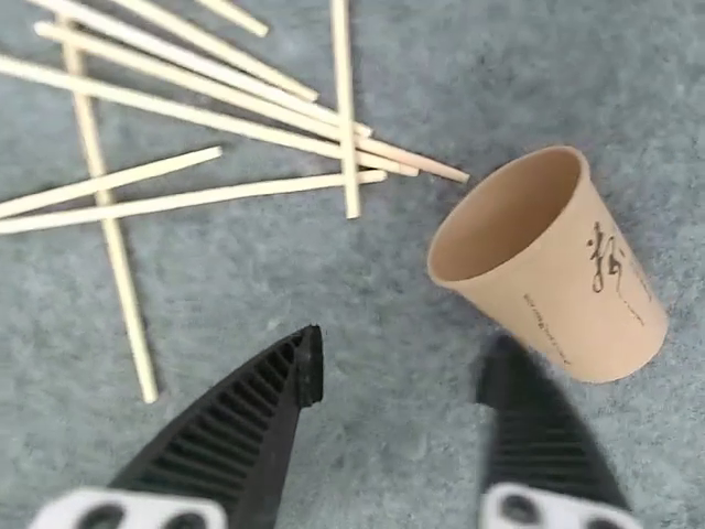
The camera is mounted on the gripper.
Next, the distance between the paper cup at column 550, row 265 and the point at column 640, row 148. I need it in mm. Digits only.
112

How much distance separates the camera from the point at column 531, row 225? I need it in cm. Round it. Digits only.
23

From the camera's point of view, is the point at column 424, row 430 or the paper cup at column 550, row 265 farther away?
point at column 424, row 430

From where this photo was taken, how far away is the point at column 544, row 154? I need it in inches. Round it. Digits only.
8

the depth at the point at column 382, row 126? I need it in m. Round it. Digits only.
0.23

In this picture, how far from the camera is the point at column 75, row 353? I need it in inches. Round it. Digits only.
9

